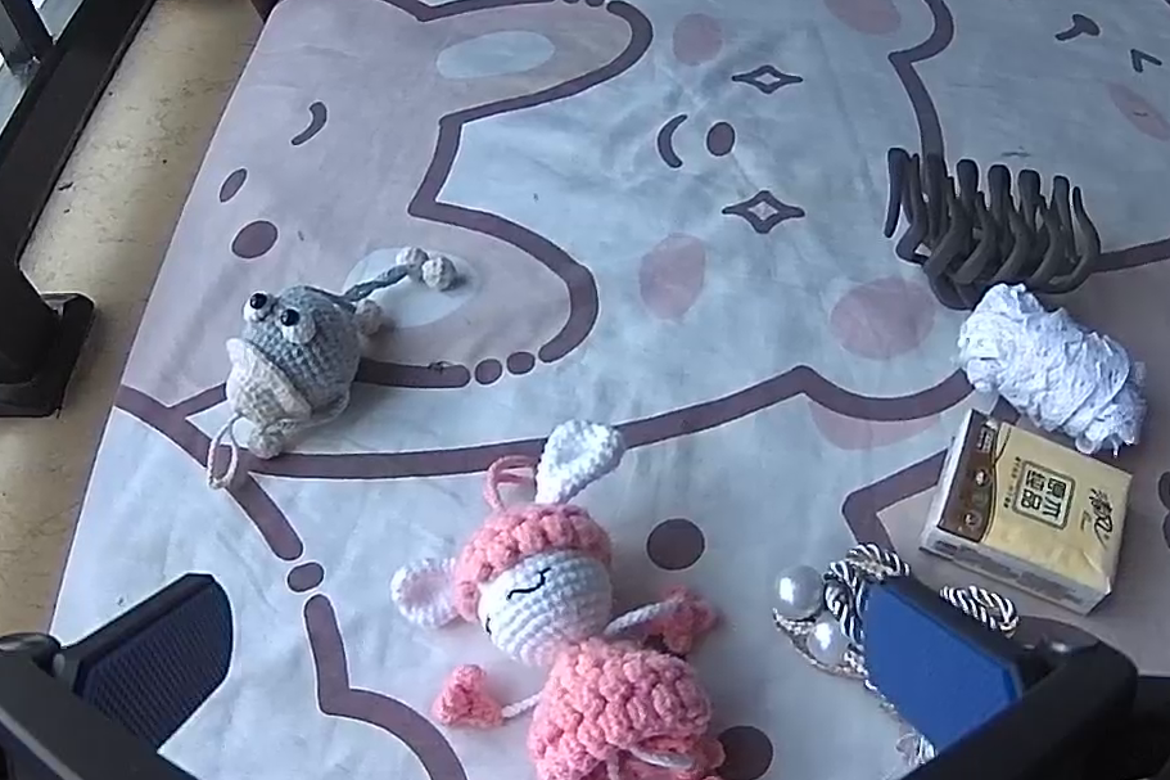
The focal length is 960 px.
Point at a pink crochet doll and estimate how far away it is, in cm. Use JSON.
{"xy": [624, 718], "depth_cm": 27.1}
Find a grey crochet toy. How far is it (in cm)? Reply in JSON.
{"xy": [296, 354], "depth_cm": 37.6}
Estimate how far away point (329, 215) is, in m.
0.473
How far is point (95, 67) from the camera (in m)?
0.545
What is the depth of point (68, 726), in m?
0.074
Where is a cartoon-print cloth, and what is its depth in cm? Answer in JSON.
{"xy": [638, 132], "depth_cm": 47.9}
